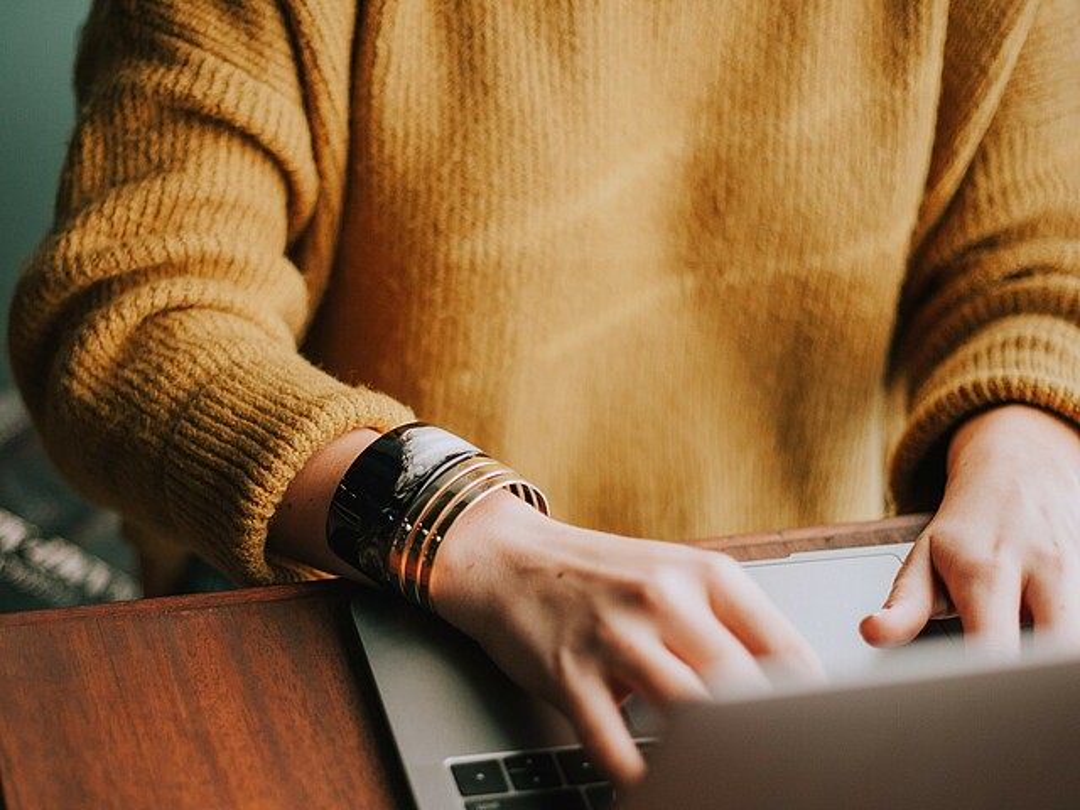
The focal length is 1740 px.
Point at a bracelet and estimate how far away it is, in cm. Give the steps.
Location: (412, 503)
Endpoints: (338, 556), (483, 454)
Span in the image = sqrt((483 - 338)^2 + (556 - 454)^2) = 177 px
True span: about 7.0 cm
Distance from the camera = focal length * true span / span in the image = 1740 * 7.0 / 177 = 68.8 cm
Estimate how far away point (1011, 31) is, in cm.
92.2
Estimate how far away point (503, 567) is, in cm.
66.5
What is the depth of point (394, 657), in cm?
65.2
